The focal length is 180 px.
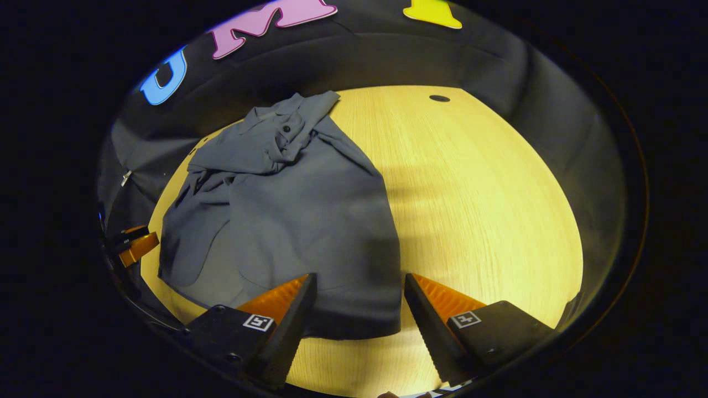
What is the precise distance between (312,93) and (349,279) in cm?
58.2

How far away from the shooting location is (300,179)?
23.1 centimetres

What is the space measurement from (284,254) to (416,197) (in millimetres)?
158

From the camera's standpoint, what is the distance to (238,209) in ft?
0.662

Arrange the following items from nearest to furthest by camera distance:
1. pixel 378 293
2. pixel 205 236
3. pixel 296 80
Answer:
1. pixel 378 293
2. pixel 205 236
3. pixel 296 80

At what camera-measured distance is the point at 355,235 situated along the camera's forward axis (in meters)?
0.170

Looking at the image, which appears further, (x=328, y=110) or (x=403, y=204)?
(x=328, y=110)

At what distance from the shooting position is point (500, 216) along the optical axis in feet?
0.496

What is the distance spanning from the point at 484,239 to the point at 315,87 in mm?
588

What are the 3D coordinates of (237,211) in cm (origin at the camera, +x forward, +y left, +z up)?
(19.9, 15.8, -1.3)

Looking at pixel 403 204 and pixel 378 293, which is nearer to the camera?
pixel 378 293

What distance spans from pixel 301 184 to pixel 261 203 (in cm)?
6.0

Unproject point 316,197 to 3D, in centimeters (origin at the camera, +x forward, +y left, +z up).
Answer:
(20.7, 4.6, 0.9)

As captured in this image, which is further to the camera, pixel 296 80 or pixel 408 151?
pixel 296 80

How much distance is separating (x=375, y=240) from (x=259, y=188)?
0.600 feet

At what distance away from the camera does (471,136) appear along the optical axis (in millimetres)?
234

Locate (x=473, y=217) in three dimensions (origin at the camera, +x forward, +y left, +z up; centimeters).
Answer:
(16.0, -12.6, -1.7)

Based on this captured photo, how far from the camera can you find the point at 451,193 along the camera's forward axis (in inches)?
7.16

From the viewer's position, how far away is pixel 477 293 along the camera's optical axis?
0.113 metres

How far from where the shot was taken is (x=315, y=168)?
0.239 m

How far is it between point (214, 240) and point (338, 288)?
0.202 metres

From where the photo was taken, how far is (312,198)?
0.207 metres

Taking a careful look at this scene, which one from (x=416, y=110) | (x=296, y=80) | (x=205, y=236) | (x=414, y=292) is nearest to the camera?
(x=414, y=292)
